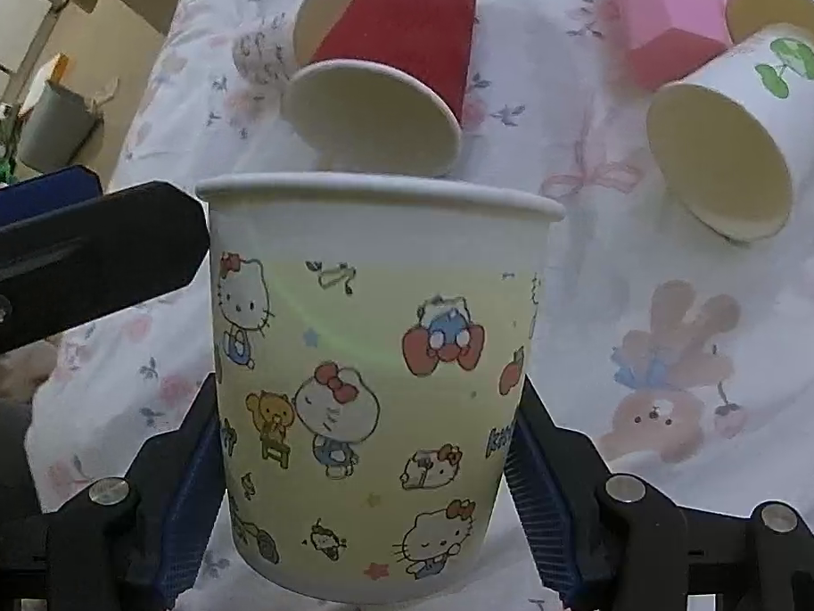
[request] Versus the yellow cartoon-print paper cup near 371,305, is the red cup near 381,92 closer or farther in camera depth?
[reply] farther
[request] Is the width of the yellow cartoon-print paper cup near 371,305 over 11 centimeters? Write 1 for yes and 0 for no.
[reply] 0
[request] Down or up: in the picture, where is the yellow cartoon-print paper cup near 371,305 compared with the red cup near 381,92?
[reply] down
